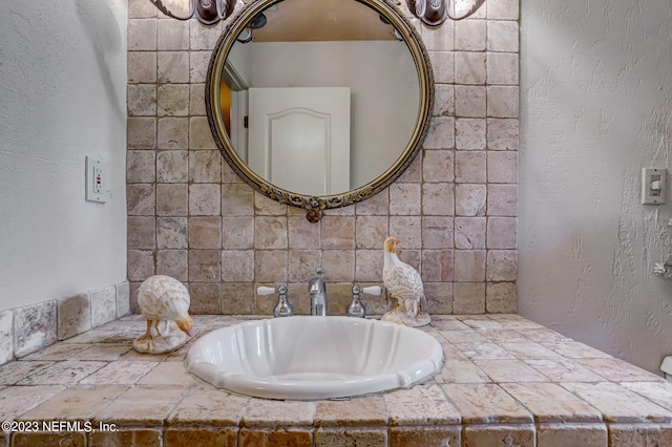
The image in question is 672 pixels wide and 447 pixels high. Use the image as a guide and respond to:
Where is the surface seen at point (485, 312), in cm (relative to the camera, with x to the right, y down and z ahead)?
(45, 27, 113)

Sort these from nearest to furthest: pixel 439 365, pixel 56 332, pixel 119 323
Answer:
pixel 439 365
pixel 56 332
pixel 119 323

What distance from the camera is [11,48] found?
0.74 m

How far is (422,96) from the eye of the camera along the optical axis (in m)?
1.11

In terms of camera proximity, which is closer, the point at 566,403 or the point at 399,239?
the point at 566,403

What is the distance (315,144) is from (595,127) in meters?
0.81

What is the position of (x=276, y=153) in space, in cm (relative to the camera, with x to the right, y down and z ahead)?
(-18, -21, 111)

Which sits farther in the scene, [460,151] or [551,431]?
[460,151]

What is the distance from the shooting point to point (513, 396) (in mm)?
571

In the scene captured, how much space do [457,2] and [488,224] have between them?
67 centimetres

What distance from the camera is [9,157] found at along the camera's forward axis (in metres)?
0.74

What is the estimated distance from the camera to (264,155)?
3.66 ft

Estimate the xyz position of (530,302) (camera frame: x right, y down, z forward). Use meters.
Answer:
(0.58, 0.24, 1.12)

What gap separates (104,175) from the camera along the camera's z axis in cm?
101

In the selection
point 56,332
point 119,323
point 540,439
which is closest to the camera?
point 540,439

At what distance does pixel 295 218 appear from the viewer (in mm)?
1128

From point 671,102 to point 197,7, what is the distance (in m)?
1.39

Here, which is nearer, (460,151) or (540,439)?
(540,439)

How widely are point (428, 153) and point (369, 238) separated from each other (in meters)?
0.31

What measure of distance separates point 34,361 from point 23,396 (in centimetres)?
19

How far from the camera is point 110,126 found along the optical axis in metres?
1.06

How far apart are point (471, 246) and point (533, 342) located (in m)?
0.35

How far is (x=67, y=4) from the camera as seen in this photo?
89 centimetres
